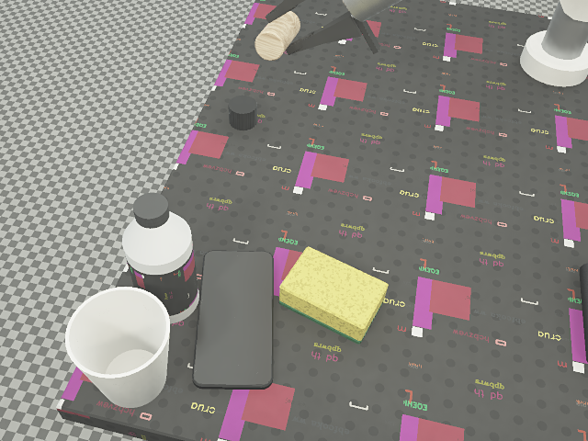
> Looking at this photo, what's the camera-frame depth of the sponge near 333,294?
61.4 cm.
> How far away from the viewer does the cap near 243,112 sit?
Looks like 78.8 cm.
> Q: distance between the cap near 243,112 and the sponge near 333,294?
It's about 29.3 cm.
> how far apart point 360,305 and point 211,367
Looks like 15.6 cm.
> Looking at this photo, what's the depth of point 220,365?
Looks like 58.7 cm.
